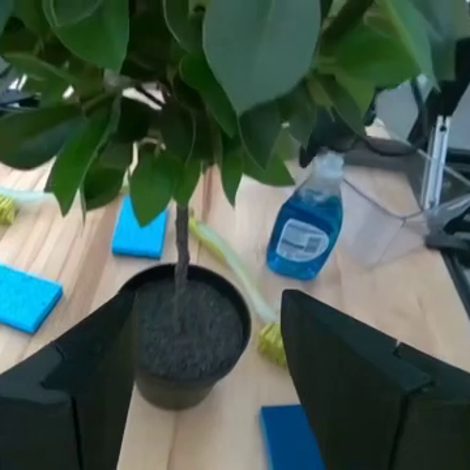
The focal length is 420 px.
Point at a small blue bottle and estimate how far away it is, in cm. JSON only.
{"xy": [308, 221], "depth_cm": 47.2}
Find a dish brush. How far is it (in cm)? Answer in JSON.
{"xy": [270, 345], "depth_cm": 43.2}
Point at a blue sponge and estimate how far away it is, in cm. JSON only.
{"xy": [4, 294], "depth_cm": 46.8}
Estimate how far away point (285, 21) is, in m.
0.10
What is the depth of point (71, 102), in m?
0.16
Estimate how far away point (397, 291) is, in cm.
52.7
